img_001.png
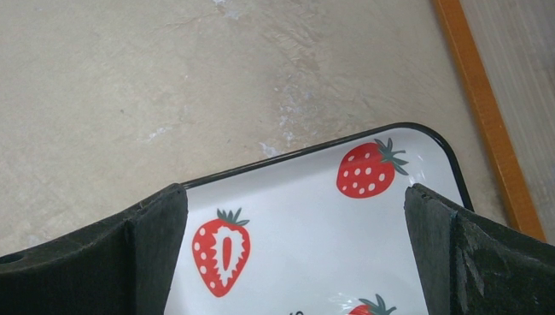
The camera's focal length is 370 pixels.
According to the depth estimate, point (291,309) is 29.6 centimetres from the camera.
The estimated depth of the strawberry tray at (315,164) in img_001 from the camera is 30.7 centimetres.
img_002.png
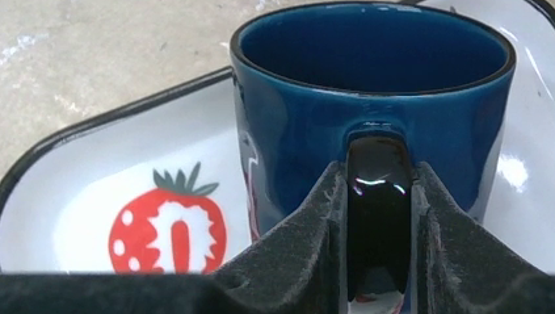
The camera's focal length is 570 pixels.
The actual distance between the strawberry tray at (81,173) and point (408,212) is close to 16.3 centimetres.
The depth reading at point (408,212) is 12.5 centimetres.
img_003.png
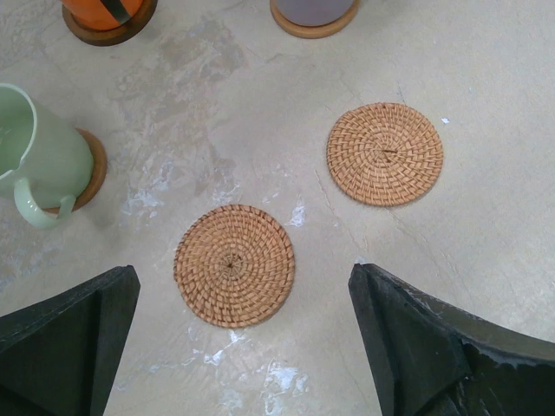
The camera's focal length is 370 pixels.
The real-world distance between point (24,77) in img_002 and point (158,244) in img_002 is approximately 9.3 centimetres.
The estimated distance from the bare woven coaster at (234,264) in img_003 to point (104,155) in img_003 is 17.6 centimetres.
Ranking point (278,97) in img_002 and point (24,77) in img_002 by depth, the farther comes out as point (24,77) in img_002.
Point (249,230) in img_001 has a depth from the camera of 30.3 centimetres.
